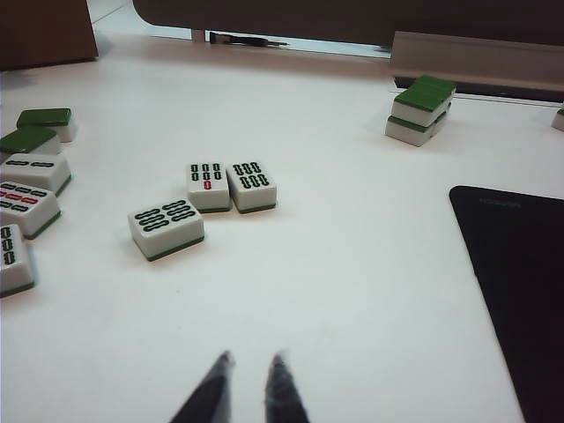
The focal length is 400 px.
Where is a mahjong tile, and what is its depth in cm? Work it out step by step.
Position in the image: (165, 228)
Edge pixels: (134, 239), (200, 214)
Size in the image = sqrt((200 - 134)^2 + (239 - 214)^2) = 71 px
Real size ≈ 4.7 cm
Distance = focal length * real size / size in the image = 400 * 4.7 / 71 = 26.5 cm
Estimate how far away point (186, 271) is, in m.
0.271
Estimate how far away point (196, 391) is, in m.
0.201
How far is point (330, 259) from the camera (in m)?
0.291
